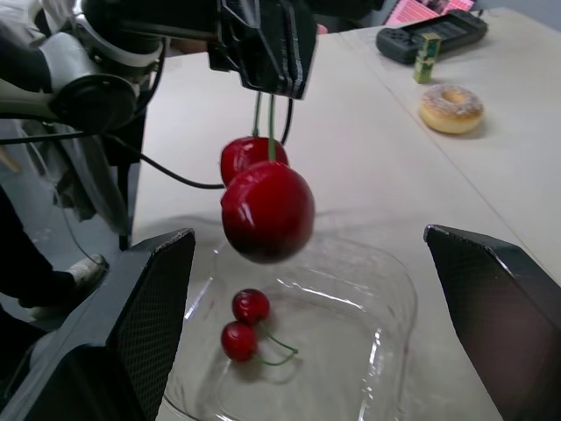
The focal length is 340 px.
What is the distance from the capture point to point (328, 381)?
25.9 centimetres

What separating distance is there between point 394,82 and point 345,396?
48.3cm

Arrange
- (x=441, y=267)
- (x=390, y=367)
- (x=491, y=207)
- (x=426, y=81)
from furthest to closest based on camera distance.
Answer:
(x=426, y=81)
(x=491, y=207)
(x=390, y=367)
(x=441, y=267)

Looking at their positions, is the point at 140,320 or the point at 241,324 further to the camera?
the point at 241,324

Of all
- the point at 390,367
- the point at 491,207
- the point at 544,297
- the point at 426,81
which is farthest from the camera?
the point at 426,81

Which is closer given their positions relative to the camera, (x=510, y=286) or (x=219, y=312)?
(x=510, y=286)

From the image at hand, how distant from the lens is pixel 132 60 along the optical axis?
0.269 m

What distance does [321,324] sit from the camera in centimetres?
29.2

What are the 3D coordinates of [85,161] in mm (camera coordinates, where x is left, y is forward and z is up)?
(559, 987, 143)

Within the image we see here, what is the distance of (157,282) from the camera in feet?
0.238

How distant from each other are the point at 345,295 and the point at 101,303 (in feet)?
0.875

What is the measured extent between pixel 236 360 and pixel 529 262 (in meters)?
0.235

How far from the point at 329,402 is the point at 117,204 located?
1064mm

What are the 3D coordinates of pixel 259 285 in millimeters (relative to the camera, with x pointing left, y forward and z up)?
(19, 322, -69)

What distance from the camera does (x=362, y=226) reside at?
0.359 metres

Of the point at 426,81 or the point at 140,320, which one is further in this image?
the point at 426,81

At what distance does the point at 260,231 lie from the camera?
0.094 metres

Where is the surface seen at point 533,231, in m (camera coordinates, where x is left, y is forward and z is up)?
(-0.250, 0.336, -0.020)

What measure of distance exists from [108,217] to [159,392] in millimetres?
1205

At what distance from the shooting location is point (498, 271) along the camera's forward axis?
0.069m

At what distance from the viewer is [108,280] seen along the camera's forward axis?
0.066 meters

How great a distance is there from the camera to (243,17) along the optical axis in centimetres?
9.1

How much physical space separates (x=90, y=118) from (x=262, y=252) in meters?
0.260
